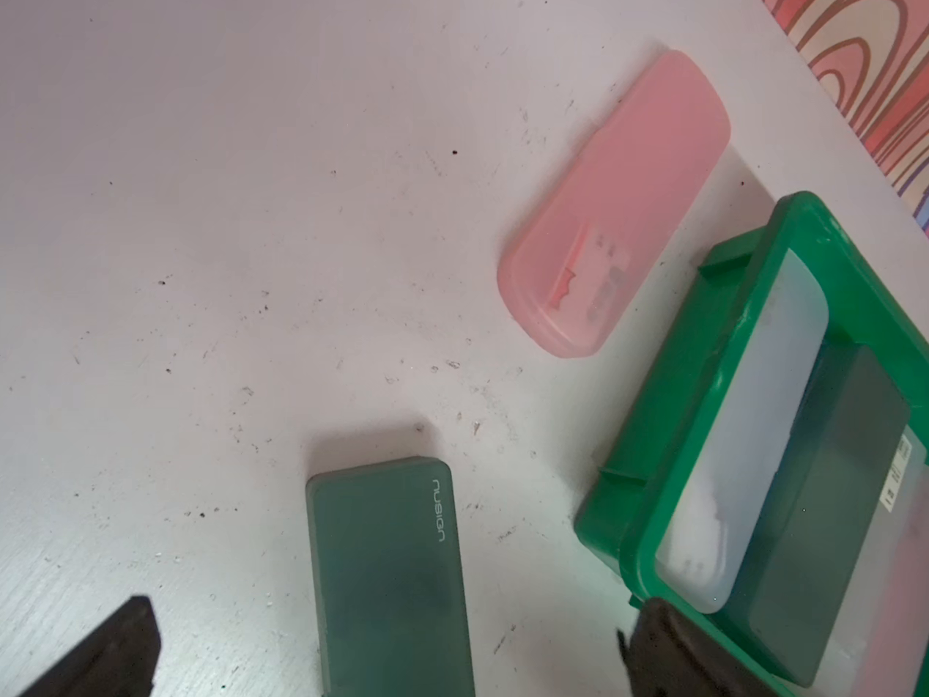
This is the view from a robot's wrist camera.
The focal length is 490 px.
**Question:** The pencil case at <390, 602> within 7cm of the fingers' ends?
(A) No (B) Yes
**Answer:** (A) No

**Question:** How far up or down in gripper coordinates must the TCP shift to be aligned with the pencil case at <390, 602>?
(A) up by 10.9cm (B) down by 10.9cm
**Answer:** (B) down by 10.9cm

